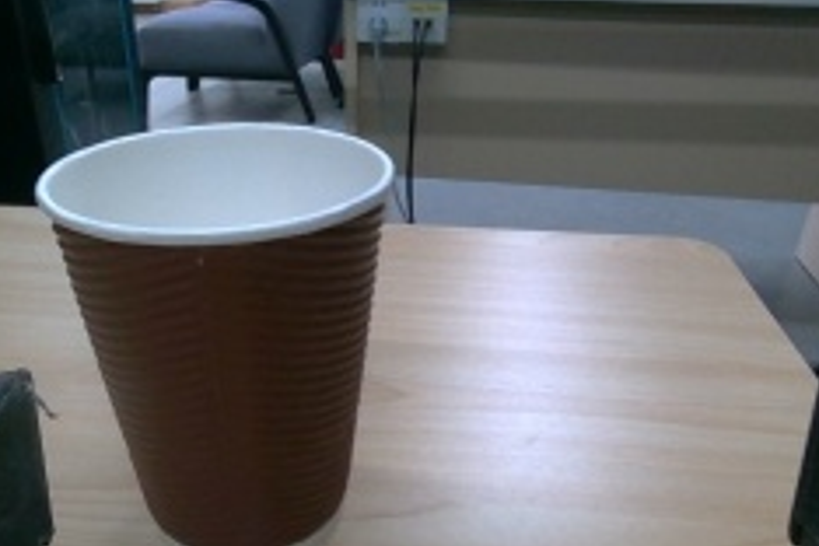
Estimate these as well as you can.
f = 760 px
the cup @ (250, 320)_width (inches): 2.8
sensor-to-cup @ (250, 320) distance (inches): 6.6
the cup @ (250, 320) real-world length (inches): 4.8
